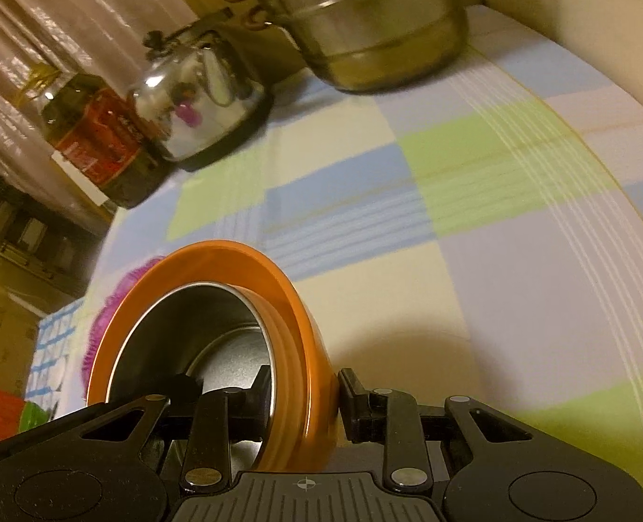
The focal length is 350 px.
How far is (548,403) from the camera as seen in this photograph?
6.50 inches

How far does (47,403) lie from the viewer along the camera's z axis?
926mm

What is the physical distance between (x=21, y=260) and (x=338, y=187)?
7.099 feet

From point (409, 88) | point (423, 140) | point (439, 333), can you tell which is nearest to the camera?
point (439, 333)

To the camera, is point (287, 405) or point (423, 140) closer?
point (287, 405)

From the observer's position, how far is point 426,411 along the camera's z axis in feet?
0.290

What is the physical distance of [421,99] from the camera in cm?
39.1

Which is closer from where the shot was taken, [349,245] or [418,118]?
[349,245]

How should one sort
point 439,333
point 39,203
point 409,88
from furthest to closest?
point 39,203, point 409,88, point 439,333

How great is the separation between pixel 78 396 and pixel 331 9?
1.988ft

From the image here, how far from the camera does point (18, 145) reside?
1372 mm

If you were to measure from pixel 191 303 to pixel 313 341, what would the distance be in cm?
7.7

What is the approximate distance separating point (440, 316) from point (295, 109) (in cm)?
41.8

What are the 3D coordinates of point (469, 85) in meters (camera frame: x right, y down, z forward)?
(0.182, -0.219, 0.366)

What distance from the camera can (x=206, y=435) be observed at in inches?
2.69

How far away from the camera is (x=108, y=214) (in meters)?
1.584

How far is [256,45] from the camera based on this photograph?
56.0cm

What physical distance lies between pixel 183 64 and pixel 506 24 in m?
0.516

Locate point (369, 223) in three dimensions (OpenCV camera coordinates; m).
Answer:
(0.043, -0.034, 0.315)

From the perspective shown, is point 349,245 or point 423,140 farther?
point 423,140

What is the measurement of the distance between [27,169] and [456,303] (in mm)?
2347

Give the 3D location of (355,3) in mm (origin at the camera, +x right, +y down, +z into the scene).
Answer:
(43, -298, 324)

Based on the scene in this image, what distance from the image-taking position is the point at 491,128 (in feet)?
1.021
